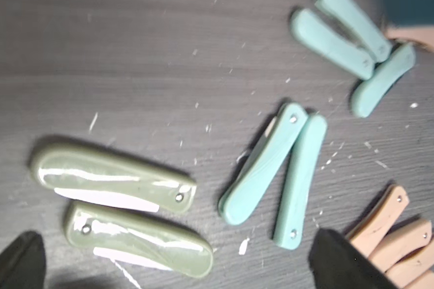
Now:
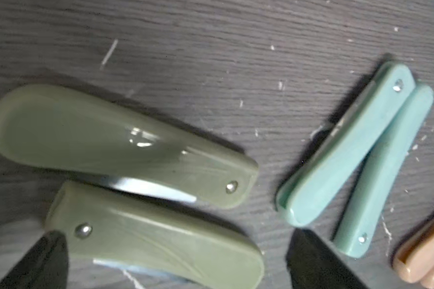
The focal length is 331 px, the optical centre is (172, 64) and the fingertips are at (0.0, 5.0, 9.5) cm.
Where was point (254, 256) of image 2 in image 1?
[204, 249]
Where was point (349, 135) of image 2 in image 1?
[261, 157]
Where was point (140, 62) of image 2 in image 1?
[112, 125]
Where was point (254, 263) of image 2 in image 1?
[205, 253]
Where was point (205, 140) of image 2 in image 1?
[160, 169]
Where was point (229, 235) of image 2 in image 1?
[183, 232]
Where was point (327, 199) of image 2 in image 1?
[254, 205]
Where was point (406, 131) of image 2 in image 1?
[309, 151]
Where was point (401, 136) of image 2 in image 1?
[305, 154]
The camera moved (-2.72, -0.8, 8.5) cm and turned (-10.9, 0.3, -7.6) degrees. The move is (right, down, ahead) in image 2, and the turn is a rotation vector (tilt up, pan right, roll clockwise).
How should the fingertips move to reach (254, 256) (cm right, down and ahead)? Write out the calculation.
Match in image 1: (204, 249)
Lens distortion: small
Without the rotation = (204, 249) rotated by (10.9, -0.3, 7.6) degrees = (181, 176)
Disparity in y = 176 − 256 = -80 px
Pixels from centre = 176 − 64 = 112 px
Depth = (focal length × move down − pixels from centre × move ahead) ÷ disparity = (331 × (-0.8) − 112 × 8.5) ÷ (-80) = (-264.8 − 952) ÷ (-80) = -1216.8 ÷ (-80) = 15.2 cm
Right of the camera ≈ 3.8 cm
Down from the camera ≈ 8.3 cm
From the fingertips = (right, down, depth) − fingertips = (3.8, 8.3, 15.2) − (0.0, 5.0, 9.5) = (3.8, 3.3, 5.7) cm
Would closing now pinch that exact spot? no
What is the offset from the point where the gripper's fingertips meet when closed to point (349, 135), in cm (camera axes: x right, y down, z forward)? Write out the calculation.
Match in image 1: (261, 157)
Lens distortion: small
Without the rotation = (261, 157) rotated by (10.9, -0.3, 7.6) degrees = (247, 102)
Disparity in x = 247 − 349 = -102 px
Pixels from centre = 247 − 172 = 75 px
Depth = (focal length × move right − pixels from centre × move ahead) ÷ disparity = (331 × (-2.72) − 75 × 8.5) ÷ (-102) = (-900.32 − 637.5) ÷ (-102) = -1537.82 ÷ (-102) = 15.1 cm
Right of the camera = (x − centre x) × depth ÷ focal length = (349 − 172) × 15.1 ÷ 331 = 8.1 cm
Down from the camera = (y − centre y) × depth ÷ focal length = (135 − 64) × 15.1 ÷ 331 = 3.2 cm
From the fingertips = (right, down, depth) − fingertips = (8.1, 3.2, 15.1) − (0.0, 5.0, 9.5) = (8.1, -1.8, 5.6) cm
Would closing now pinch that exact spot? no
